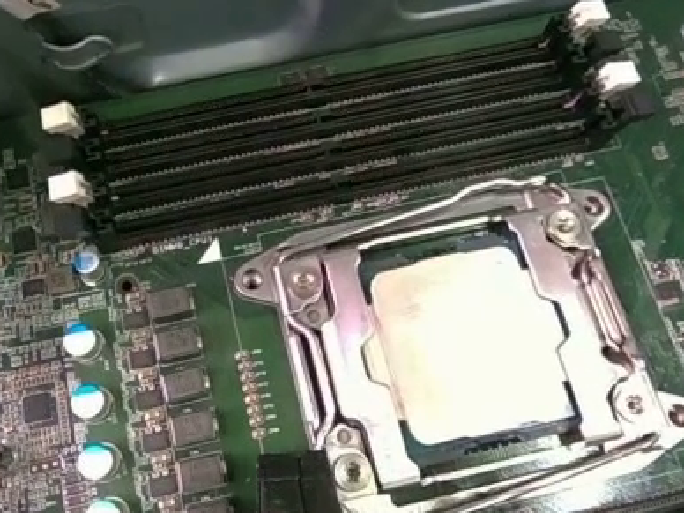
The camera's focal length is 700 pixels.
Q: Estimate how far from the lens pixel column 610, row 425 is.
A. 13.5 inches
B. 1.8 inches
C. 6.9 inches
D. 3.5 inches
A: C
Q: Pixel column 141, row 237 to the cpu cover near column 314, row 312, how far?
A. 14.1 inches
B. 7.3 inches
C. 3.7 inches
D. 1.9 inches
A: D
Q: Please give distance of pixel column 208, row 138 from pixel column 543, row 415.
A. 2.8 inches
B. 4.3 inches
A: B
Q: Please tell me the depth of the cpu cover near column 314, row 312 as seen from the camera.
A. 14.7 inches
B. 7.0 inches
A: B
Q: From where this photo was taken, how far away is pixel column 22, row 14?
A. 6.1 inches
B. 11.3 inches
C. 3.3 inches
D. 21.1 inches
A: A
Q: Of the two, pixel column 74, row 423 and pixel column 429, row 134, which one is farther back?
A. pixel column 429, row 134
B. pixel column 74, row 423
A: A
Q: What depth does the camera see pixel column 543, row 415 at?
A. 13.1 inches
B. 6.8 inches
C. 3.5 inches
A: B
Q: Between pixel column 610, row 425 and pixel column 429, row 134, how far is it?
A. 1.9 inches
B. 6.0 inches
C. 3.4 inches
D. 1.1 inches
A: C
